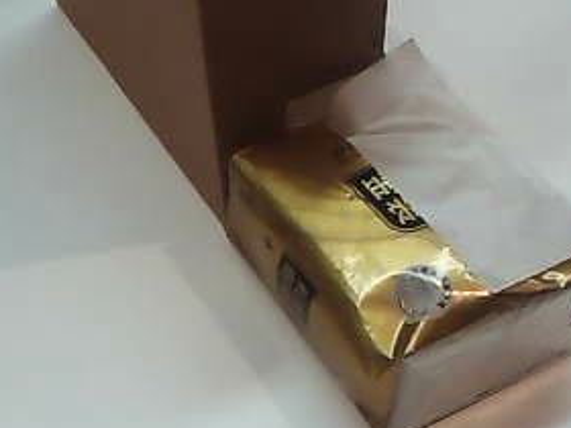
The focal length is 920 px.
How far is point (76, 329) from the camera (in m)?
0.424
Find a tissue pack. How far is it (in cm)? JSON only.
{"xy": [386, 300], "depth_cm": 35.0}
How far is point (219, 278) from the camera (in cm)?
44.0
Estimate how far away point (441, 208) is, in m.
0.374
